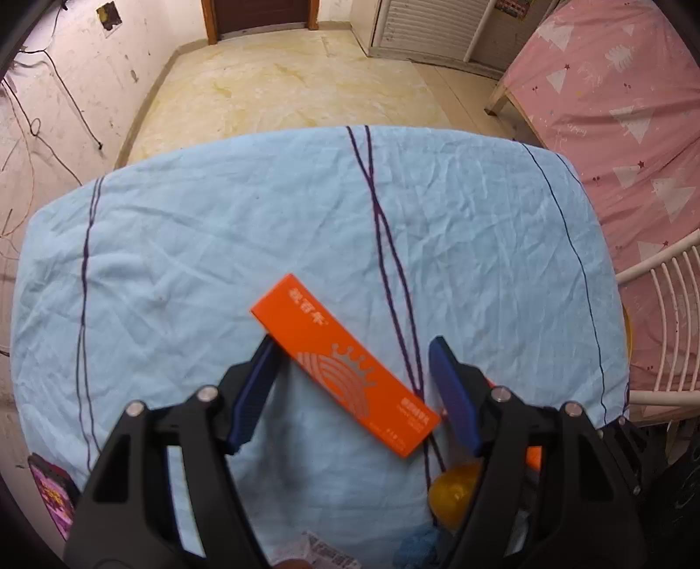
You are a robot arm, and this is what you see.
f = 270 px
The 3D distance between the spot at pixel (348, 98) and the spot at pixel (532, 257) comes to 142 cm.
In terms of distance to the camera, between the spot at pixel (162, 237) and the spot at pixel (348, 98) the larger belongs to the spot at pixel (348, 98).
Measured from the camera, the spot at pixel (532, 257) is 16 cm away.
